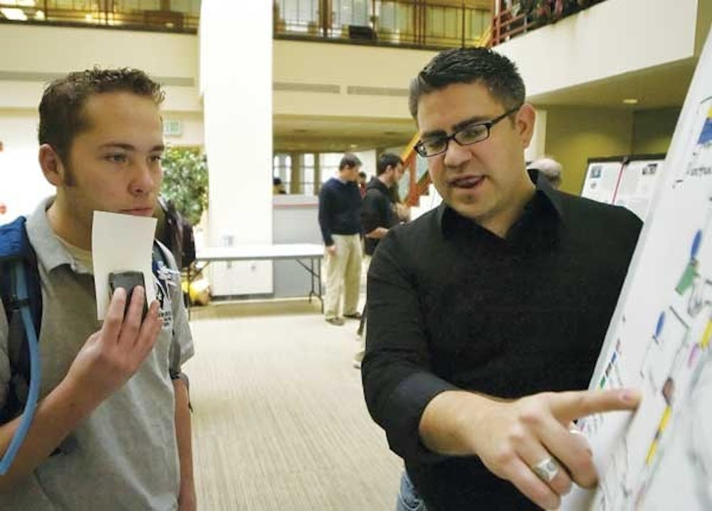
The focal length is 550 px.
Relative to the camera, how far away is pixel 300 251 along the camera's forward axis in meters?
6.01

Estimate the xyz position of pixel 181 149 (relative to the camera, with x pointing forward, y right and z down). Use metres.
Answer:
(7.88, -2.51, -1.52)

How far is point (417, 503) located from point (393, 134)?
40.8 ft

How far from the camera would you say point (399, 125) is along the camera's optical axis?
11305mm

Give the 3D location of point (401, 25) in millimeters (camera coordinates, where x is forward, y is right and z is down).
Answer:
(10711, 883, -4491)

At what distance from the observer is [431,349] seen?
1.02 meters

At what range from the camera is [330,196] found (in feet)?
18.2

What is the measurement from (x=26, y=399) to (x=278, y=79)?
9.15 m

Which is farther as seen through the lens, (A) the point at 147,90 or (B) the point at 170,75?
(B) the point at 170,75

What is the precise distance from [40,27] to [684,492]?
34.1 ft

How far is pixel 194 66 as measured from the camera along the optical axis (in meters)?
9.21

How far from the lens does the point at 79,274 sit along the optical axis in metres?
0.98

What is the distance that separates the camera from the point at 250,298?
22.7ft

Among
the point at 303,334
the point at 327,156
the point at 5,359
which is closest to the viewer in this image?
the point at 5,359

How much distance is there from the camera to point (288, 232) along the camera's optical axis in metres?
7.41

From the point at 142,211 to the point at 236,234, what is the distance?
580cm

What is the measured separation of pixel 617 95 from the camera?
6578 mm

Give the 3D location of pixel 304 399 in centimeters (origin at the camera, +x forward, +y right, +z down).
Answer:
(381, -36, 100)

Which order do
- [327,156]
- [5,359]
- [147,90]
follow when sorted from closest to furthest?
1. [5,359]
2. [147,90]
3. [327,156]

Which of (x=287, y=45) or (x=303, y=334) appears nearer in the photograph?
(x=303, y=334)

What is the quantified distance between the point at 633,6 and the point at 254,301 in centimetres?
505

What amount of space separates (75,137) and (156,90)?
0.64 feet
